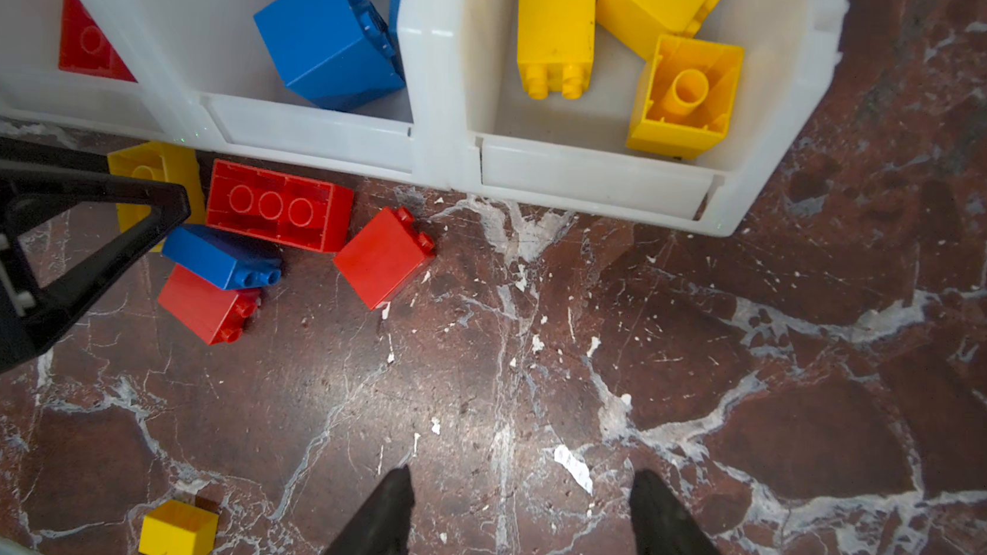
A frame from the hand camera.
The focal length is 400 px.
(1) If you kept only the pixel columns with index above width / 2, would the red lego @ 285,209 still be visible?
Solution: No.
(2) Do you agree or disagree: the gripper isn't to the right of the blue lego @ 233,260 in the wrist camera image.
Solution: Disagree.
